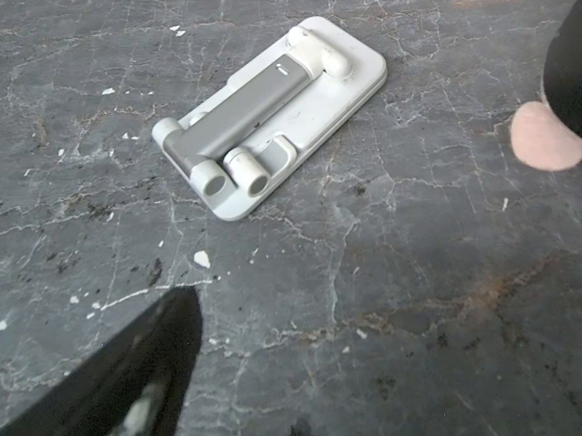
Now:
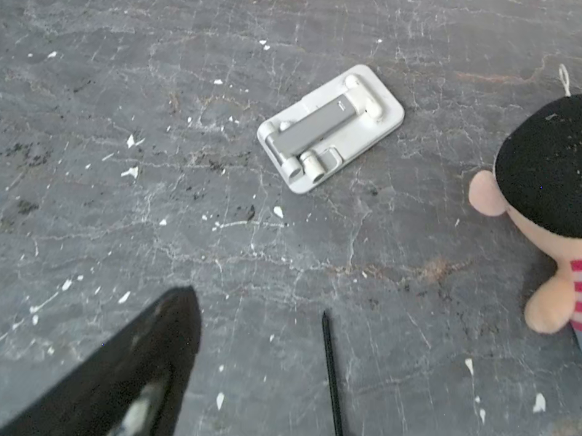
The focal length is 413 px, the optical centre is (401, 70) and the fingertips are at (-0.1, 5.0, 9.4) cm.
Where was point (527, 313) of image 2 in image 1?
out of view
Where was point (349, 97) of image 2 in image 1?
[295, 56]
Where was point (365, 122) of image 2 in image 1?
[325, 87]
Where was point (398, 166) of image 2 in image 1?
[392, 142]
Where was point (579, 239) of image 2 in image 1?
out of view
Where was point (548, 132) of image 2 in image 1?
out of view
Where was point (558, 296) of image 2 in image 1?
out of view
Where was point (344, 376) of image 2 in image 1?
out of view
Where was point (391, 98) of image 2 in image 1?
[364, 49]
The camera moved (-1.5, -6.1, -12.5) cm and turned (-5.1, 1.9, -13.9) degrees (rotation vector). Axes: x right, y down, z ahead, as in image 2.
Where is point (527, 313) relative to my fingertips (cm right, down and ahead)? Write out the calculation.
Match in image 1: out of view, so can't triangulate
Depth ≈ 27.6 cm
Right of the camera ≈ 8.5 cm
Down from the camera ≈ 15.3 cm
Offset = (right, down, depth) - fingertips = (8.5, 15.3, 27.6) - (-0.1, 5.0, 9.4) = (8.6, 10.3, 18.2) cm
If I closed now, would that point be between the fingertips? no
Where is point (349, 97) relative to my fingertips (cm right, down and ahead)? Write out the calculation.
Match in image 1: (295, 56)
Lens distortion: small
Without the rotation = (295, 56) rotated by (5.1, -1.9, 13.9) degrees = (290, -8)
Shift in y = -8 - 97 = -105 px
Pixels from centre = -8 - 70 = -78 px
Depth = (focal length · move down - pixels from centre · move ahead) / shift = (413 · (-6.1) - (-78) · (-12.5)) / (-105) = (-2519.3 - 975) / (-105) = -3494.3 / (-105) = 33.3 cm
Right of the camera ≈ -4.2 cm
Down from the camera ≈ 2.0 cm
Offset = (right, down, depth) - fingertips = (-4.2, 2.0, 33.3) - (-0.1, 5.0, 9.4) = (-4.1, -3.0, 23.9) cm
If I closed now, would that point be between the fingertips? no
